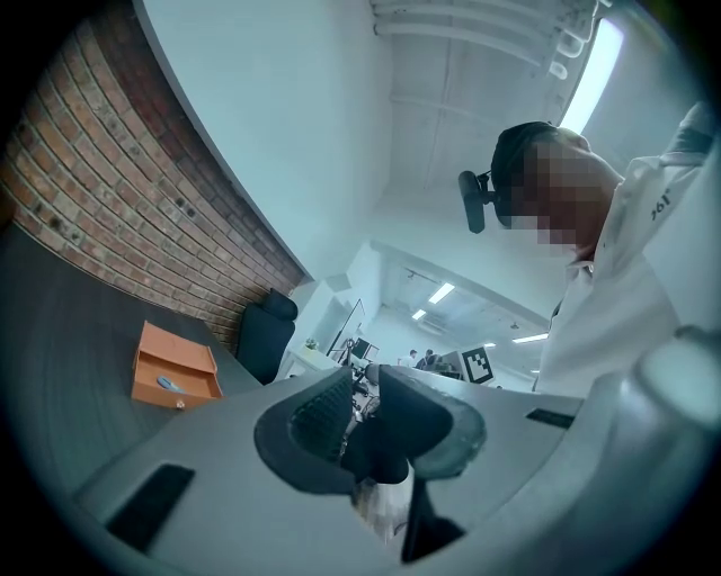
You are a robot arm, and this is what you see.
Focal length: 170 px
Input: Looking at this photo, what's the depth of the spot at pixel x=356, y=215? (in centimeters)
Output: roughly 166.1 centimeters
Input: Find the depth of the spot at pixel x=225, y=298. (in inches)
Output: roughly 33.6 inches
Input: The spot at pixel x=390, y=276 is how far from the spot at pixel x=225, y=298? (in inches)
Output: roughly 146.3 inches
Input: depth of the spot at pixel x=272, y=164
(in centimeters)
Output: roughly 64.0 centimeters
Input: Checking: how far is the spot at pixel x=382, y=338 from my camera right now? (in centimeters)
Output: roughly 531.0 centimeters
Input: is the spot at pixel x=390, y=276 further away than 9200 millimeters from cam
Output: no
